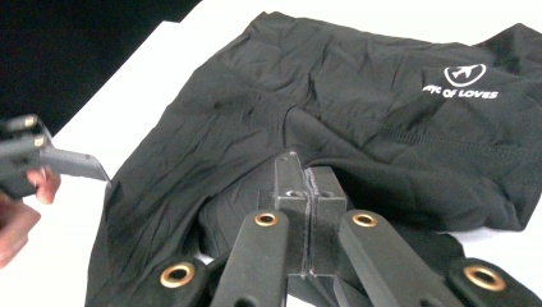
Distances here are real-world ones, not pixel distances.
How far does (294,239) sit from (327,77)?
0.201m

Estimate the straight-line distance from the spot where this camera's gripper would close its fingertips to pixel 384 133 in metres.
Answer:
0.109

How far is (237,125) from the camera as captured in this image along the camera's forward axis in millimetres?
278

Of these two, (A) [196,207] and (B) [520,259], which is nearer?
(B) [520,259]

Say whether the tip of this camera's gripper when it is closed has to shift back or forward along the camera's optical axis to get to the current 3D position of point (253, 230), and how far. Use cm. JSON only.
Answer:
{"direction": "back", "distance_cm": 4.6}

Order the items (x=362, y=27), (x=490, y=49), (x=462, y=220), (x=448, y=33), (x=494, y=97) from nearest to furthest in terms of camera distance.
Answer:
(x=462, y=220) → (x=494, y=97) → (x=490, y=49) → (x=448, y=33) → (x=362, y=27)

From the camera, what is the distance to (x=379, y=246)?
61 millimetres

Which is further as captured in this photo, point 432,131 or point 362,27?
point 362,27

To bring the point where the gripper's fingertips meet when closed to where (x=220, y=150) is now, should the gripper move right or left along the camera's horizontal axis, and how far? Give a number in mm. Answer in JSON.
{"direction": "left", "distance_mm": 57}

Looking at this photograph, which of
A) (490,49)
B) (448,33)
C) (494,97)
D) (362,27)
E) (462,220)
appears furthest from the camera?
(362,27)

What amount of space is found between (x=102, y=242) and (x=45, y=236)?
13.6 cm

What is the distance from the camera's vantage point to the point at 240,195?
8.79 inches

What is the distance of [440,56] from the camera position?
20.9 cm

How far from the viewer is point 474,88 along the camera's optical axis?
0.177 metres

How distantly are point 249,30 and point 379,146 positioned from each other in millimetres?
238

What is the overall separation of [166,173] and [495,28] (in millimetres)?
333

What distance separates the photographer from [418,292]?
0.048 meters

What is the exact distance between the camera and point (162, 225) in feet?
0.808

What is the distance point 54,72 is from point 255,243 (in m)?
0.564

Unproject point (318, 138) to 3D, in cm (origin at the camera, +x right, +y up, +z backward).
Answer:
(3.6, 1.1, -20.7)

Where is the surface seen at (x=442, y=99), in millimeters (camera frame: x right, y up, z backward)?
(116, 36, -186)

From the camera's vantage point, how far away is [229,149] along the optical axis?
26.4 cm

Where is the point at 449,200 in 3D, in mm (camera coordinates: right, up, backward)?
(89, -23, -137)

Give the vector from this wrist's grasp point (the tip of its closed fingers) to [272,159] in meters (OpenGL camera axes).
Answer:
(-0.007, 0.002, -0.115)

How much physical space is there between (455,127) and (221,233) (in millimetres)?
178

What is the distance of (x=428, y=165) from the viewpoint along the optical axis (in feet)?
0.557

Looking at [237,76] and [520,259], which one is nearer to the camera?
[520,259]
